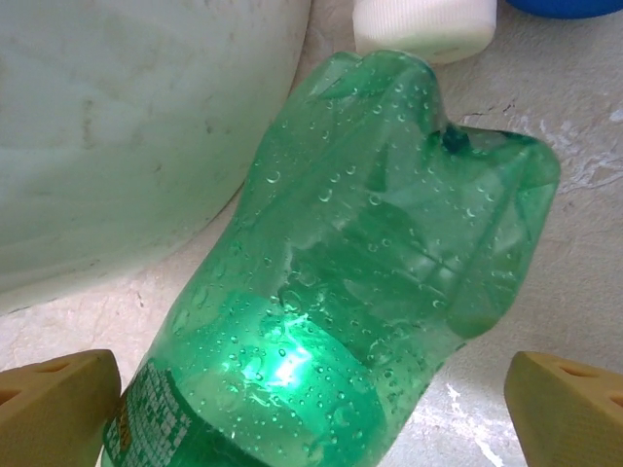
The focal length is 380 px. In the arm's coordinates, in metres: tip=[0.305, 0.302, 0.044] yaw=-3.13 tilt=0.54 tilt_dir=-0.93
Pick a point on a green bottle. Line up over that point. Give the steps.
Green bottle: pixel (375, 248)
Where the gripper would land: (312, 369)
Offset right in the picture: about 0.019 m
Offset up in the picture: about 0.032 m
Picture right, in the arm's axes = (cos(yaw), sin(yaw)) = (cos(-3.13), sin(-3.13)) = (-1.000, -0.012)
Picture up, in the arm's axes = (-sin(yaw), cos(yaw)) = (0.012, -1.000)
Move = offset right * picture right + offset up * picture up = 0.019 * (-1.000, -0.012) + 0.032 * (0.012, -1.000) = (-0.019, -0.032) m
Goal = tip + move = (0.305, 0.302) + (-0.019, -0.032) = (0.286, 0.270) m
Distance to move = sqrt((-0.019)^2 + (-0.032)^2) = 0.037 m
Lined up to begin with (within 0.02 m)? 0.037 >= 0.02, so no
